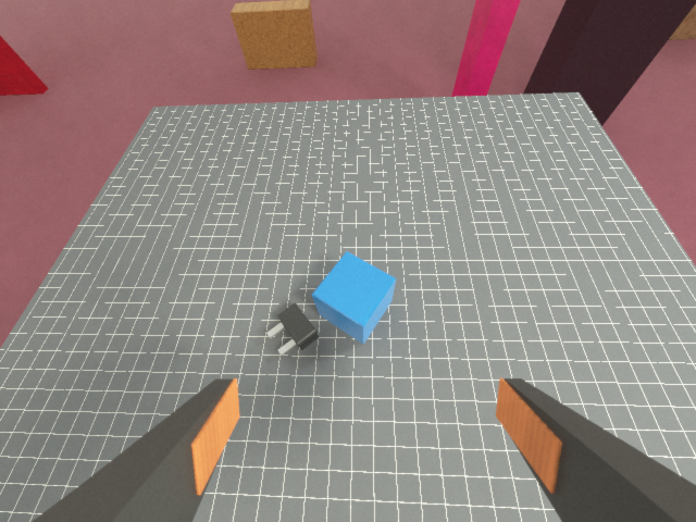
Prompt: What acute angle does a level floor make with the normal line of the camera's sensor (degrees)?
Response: around 59°

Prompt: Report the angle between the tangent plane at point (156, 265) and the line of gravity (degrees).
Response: around 90°

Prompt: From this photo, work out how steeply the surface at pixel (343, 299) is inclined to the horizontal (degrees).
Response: around 0°

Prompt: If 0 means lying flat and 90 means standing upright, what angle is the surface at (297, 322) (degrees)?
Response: around 0°

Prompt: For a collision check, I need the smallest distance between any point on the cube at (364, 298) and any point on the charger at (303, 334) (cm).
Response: around 1.4 cm

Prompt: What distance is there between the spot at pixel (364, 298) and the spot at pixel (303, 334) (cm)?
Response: around 7.2 cm

